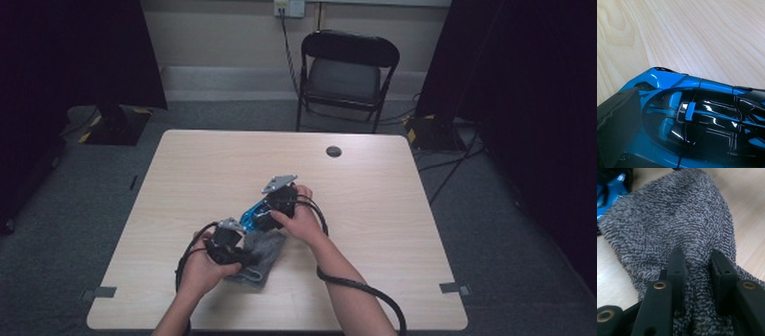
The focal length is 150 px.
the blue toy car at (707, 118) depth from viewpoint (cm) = 8.9
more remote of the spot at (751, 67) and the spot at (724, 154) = spot at (751, 67)
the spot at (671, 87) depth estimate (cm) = 11.0
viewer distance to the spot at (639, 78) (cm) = 10.9
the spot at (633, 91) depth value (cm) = 8.2
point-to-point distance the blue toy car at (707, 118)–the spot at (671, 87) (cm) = 3.5
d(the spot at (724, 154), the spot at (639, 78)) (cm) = 7.2
